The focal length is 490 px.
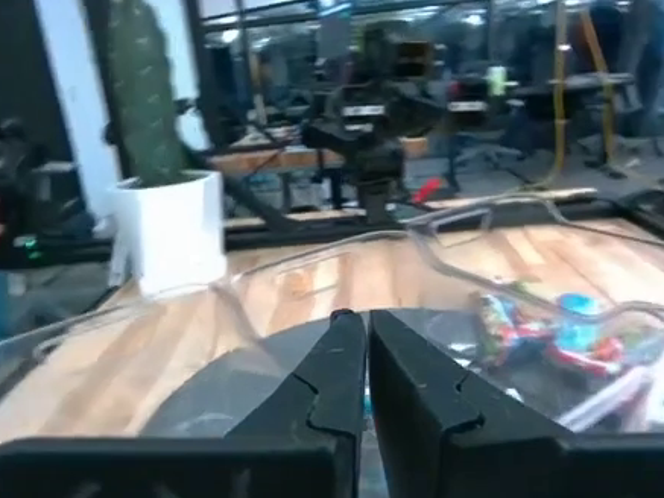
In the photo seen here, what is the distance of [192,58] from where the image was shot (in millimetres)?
2701

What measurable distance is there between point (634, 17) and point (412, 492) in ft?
18.706

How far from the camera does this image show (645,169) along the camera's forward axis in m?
4.495

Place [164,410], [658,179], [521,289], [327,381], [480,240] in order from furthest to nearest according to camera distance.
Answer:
1. [658,179]
2. [480,240]
3. [521,289]
4. [164,410]
5. [327,381]

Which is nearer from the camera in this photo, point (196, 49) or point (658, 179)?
point (196, 49)

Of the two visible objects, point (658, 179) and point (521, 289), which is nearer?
point (521, 289)

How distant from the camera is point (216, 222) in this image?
2.157 ft

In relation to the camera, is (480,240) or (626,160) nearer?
(480,240)

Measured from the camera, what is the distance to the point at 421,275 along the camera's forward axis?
614 mm

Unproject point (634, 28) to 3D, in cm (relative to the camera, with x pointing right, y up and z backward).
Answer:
(280.2, 204.8, -458.9)

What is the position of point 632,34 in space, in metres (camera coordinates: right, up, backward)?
(2.796, 1.997, -4.603)

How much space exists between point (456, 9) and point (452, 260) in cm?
464.5

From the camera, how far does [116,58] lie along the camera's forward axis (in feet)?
1.856

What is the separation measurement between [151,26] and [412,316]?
0.438m

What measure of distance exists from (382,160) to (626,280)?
35.0 cm

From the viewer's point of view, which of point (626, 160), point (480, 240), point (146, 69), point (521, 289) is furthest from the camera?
point (626, 160)

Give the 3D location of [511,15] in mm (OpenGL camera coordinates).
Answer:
(1653, 2151, -4574)

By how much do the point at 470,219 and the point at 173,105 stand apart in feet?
1.494

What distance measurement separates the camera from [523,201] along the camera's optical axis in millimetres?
808

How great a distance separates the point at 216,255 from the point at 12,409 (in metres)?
0.300

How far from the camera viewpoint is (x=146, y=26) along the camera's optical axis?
0.559m

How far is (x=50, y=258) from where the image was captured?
811mm

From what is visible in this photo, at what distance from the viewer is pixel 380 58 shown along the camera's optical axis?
1.968ft
